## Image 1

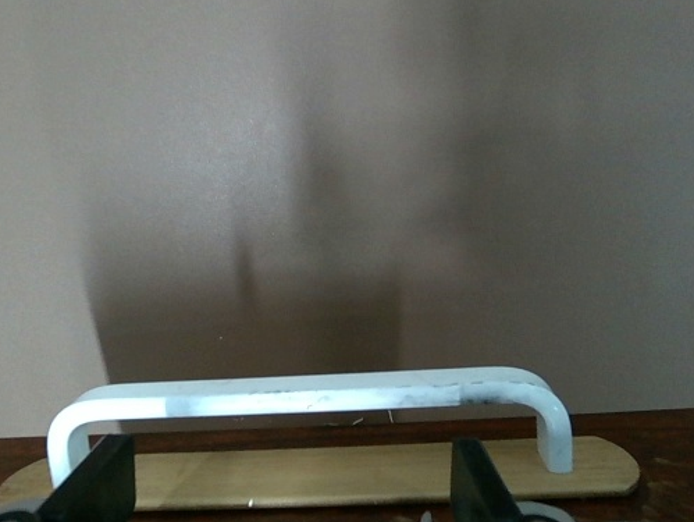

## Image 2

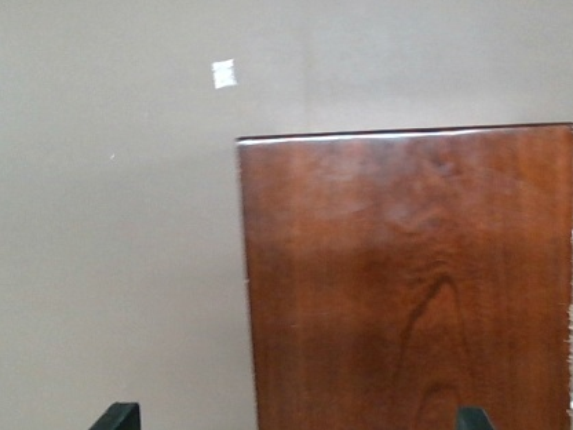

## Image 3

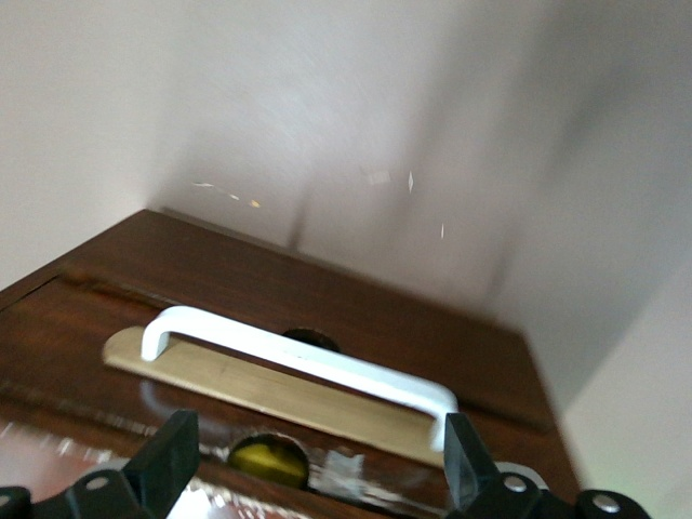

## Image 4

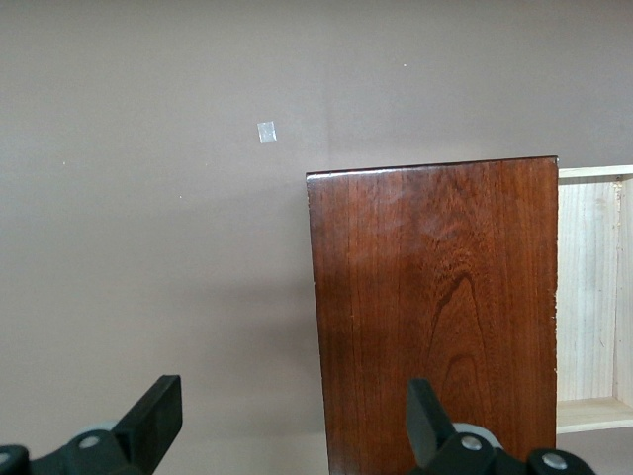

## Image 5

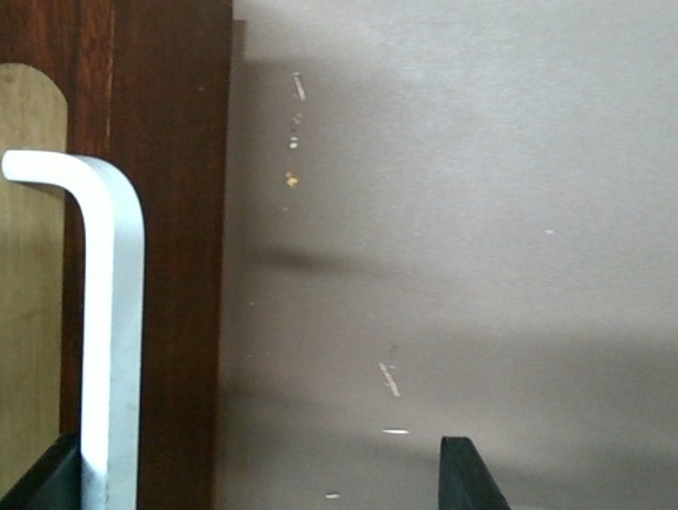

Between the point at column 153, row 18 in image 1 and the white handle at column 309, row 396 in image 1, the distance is 21 cm.
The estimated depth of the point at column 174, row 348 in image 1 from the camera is 32 cm.
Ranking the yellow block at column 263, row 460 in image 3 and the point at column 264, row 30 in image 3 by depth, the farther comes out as the point at column 264, row 30 in image 3.
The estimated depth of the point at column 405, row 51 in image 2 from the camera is 58 cm.
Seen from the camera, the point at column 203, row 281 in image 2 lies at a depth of 65 cm.
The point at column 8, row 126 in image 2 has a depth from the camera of 66 cm.
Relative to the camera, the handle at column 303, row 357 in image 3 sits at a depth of 20 cm.
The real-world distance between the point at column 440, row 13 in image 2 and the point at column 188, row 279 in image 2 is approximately 42 cm.
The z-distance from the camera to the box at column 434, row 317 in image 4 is 40 cm.
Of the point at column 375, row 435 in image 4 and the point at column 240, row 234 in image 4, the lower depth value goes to the point at column 375, row 435 in image 4.
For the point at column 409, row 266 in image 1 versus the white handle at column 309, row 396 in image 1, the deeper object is the point at column 409, row 266 in image 1.
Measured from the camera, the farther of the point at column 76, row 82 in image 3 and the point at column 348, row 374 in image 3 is the point at column 76, row 82 in image 3.
